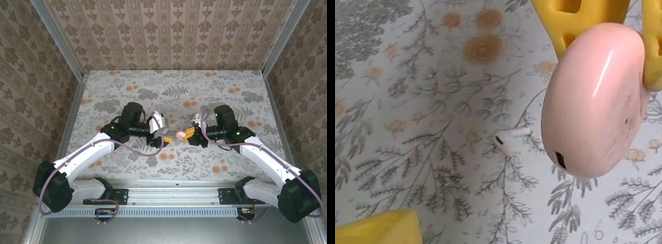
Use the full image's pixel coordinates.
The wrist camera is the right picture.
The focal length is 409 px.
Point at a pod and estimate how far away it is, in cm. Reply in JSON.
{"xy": [595, 100], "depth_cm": 10.5}
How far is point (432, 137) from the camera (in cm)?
34.3
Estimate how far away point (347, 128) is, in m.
0.351
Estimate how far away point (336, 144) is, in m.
0.342
